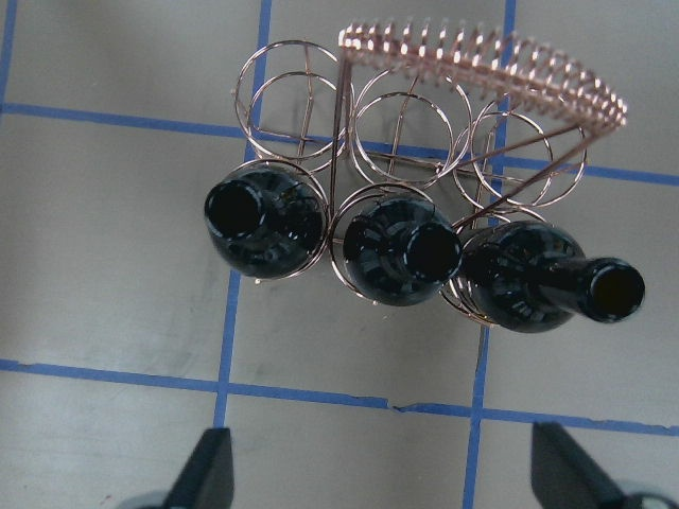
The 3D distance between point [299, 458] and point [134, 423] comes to 15.6 centimeters.
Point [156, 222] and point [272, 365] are 17.2 centimeters apart.
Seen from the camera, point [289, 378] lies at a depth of 45.5 centimeters.
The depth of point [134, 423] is 45.1 centimeters.
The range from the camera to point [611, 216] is 46.7 centimeters.
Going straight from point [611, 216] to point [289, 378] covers 34.2 centimeters.
